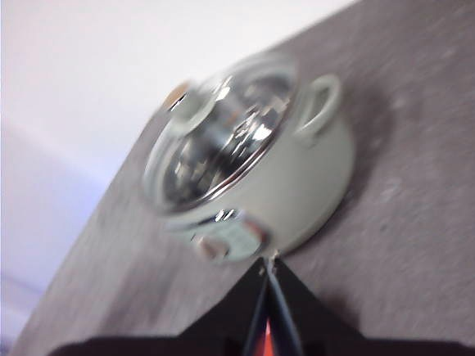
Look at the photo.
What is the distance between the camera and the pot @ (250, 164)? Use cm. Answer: It's roughly 33.5cm from the lens.
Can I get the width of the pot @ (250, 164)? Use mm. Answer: About 263mm.
